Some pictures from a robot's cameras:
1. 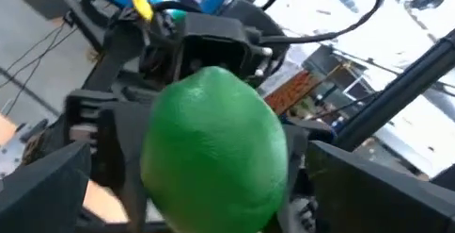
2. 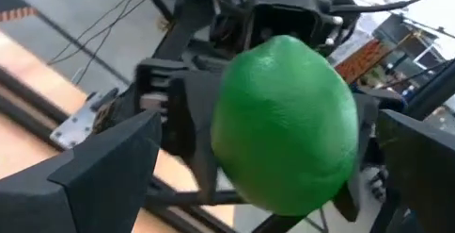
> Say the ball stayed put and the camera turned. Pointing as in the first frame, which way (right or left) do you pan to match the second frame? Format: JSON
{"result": "left"}
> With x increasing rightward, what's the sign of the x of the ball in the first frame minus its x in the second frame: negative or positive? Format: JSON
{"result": "negative"}
